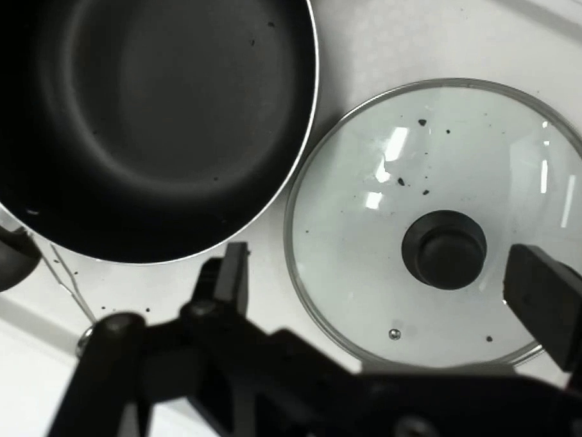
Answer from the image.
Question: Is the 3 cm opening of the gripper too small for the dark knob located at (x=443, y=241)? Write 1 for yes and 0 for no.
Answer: 1

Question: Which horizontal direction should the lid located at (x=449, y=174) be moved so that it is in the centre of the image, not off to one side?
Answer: left

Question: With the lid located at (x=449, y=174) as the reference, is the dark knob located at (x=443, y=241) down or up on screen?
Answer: down

